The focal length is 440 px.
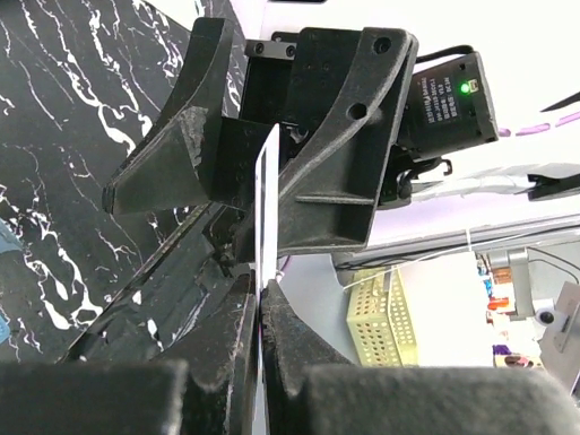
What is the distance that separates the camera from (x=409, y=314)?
1033 millimetres

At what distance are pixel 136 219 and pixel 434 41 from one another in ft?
1.743

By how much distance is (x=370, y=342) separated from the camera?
2.760ft

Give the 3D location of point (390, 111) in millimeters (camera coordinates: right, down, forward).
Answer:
(45, -48, 205)

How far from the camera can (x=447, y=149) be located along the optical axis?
28.2 cm

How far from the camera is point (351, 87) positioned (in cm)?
19.6

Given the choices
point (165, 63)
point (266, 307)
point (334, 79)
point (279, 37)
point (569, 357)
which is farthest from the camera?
point (569, 357)

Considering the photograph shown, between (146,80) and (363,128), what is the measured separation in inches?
12.08

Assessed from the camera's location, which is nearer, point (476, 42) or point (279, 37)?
point (279, 37)

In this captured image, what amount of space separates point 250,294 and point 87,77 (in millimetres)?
323

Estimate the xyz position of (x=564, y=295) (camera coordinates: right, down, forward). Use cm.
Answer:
(55.3, 15.8, 91.6)

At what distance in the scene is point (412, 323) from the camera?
1.037 meters

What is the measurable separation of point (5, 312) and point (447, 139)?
29.0cm

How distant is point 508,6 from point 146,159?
2.082ft

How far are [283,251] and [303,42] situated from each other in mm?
115

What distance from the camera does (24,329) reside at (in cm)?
26.7

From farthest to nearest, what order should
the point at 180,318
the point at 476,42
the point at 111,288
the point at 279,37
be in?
the point at 476,42
the point at 180,318
the point at 111,288
the point at 279,37

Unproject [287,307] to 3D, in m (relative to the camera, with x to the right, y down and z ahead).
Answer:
(-0.001, 0.022, 0.108)

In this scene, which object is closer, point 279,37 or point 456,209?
point 279,37

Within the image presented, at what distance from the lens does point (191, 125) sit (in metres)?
0.223

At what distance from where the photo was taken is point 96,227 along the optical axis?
0.340m

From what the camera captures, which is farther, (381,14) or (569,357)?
(569,357)

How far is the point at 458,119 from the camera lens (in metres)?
0.267
